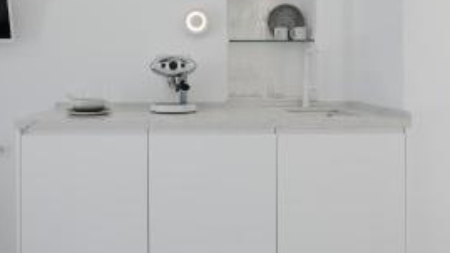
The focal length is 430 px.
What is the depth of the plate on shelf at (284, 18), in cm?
305.5
